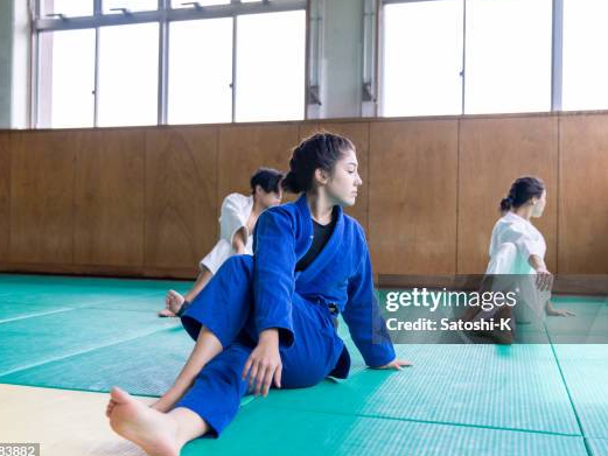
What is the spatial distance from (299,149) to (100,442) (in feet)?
3.80

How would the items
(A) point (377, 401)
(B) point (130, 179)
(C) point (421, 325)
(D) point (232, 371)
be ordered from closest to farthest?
(D) point (232, 371), (A) point (377, 401), (C) point (421, 325), (B) point (130, 179)

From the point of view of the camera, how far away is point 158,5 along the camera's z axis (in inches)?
306

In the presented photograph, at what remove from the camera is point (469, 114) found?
248 inches

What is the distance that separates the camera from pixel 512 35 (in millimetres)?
6612

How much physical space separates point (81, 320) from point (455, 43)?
4.99m

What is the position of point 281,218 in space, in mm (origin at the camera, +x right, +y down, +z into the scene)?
(-73, -31, 1992)

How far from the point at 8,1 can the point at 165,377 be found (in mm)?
7349

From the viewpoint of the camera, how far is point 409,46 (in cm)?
694

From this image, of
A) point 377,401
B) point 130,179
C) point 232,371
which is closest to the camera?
point 232,371

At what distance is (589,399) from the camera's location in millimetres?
2165

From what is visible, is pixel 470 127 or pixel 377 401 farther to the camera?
pixel 470 127

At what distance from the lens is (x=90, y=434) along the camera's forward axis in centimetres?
173

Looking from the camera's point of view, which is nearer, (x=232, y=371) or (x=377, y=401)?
(x=232, y=371)

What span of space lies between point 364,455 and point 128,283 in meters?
5.47

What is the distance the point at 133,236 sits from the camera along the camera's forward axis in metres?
7.34

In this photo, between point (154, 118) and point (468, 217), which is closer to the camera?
point (468, 217)

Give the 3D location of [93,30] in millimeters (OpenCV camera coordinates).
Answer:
(-2767, -2598, 8034)

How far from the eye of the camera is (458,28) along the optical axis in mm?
6780

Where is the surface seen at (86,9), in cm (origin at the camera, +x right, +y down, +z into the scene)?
(-288, -289, 808)

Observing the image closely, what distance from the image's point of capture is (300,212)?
6.79 ft

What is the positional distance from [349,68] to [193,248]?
2.75 m

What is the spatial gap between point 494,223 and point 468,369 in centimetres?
379
